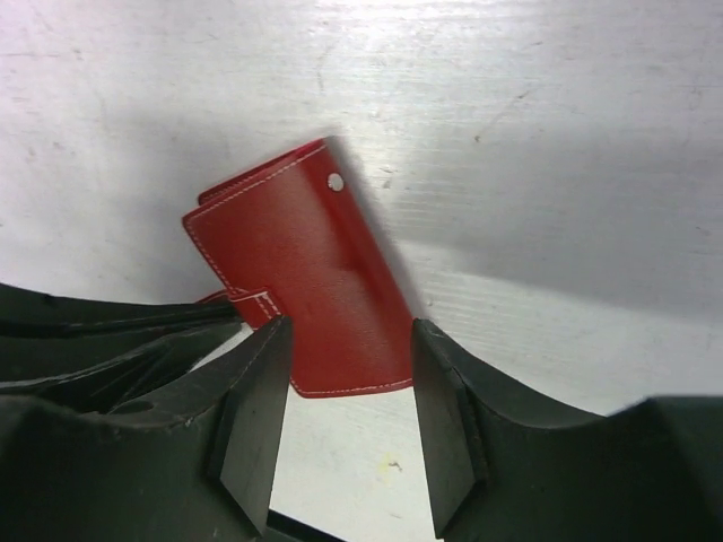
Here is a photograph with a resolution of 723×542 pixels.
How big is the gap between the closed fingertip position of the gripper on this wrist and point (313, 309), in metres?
0.039

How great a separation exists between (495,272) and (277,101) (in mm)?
103

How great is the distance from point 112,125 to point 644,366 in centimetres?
24.4

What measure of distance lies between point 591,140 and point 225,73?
130 mm

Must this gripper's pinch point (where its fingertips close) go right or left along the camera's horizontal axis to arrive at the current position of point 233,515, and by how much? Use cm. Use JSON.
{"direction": "left", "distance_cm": 2.0}

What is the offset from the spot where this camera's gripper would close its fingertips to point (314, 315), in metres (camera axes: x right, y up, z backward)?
(-0.016, -0.001, -0.037)

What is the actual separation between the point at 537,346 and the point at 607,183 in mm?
68

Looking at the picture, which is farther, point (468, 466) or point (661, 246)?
point (661, 246)

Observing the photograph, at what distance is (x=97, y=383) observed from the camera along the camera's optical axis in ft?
0.595

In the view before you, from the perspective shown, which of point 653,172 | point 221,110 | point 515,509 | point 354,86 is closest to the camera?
point 515,509

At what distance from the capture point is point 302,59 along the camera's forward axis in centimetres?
15.3

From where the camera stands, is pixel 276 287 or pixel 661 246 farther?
pixel 276 287

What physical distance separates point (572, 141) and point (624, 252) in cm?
4.1

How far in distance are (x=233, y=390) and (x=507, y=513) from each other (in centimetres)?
5.1

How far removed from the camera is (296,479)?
298 millimetres

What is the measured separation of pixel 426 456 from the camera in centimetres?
11.9

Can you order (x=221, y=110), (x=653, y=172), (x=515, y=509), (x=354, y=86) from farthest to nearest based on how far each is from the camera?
(x=221, y=110)
(x=354, y=86)
(x=653, y=172)
(x=515, y=509)

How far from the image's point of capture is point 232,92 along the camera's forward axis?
17.1cm

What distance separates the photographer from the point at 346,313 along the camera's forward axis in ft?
0.594

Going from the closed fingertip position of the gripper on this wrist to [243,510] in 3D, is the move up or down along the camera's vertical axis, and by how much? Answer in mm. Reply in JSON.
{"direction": "down", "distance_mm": 29}

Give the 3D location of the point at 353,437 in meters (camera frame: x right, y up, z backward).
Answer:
(-0.003, -0.094, -0.249)

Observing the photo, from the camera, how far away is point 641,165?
129 mm

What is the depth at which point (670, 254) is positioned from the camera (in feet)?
0.451

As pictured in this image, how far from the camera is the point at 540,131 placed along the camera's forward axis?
0.135 meters

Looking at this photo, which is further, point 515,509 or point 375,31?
point 375,31

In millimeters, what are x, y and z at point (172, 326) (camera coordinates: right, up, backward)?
(-84, -26, -200)

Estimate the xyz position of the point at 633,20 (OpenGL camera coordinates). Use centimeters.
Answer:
(7.1, 6.4, -11.4)
